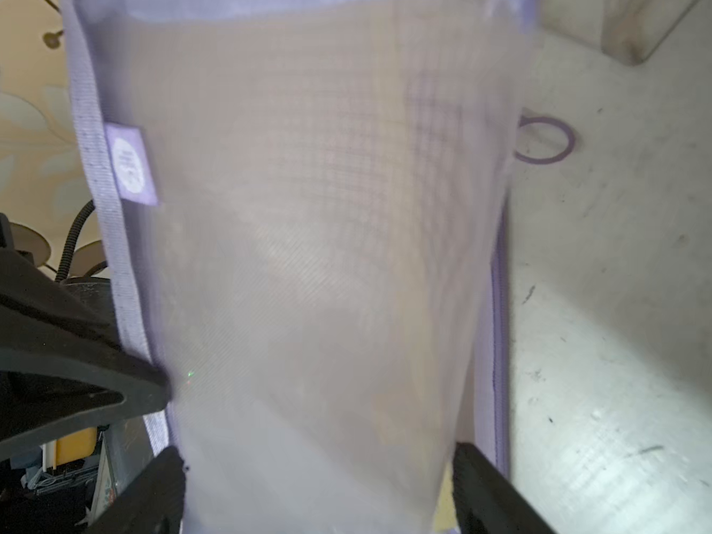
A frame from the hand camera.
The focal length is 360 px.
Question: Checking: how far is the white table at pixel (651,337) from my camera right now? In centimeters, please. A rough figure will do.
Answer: 14 cm

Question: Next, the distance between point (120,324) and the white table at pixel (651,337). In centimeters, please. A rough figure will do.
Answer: 20 cm

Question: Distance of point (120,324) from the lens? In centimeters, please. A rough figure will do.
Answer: 13 cm

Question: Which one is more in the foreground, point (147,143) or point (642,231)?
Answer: Point (147,143)

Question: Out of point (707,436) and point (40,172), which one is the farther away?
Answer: Point (40,172)

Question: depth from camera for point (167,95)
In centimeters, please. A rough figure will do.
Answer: 9 cm

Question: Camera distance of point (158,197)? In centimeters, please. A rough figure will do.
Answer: 10 cm

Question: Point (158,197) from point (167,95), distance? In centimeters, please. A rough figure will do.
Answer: 3 cm

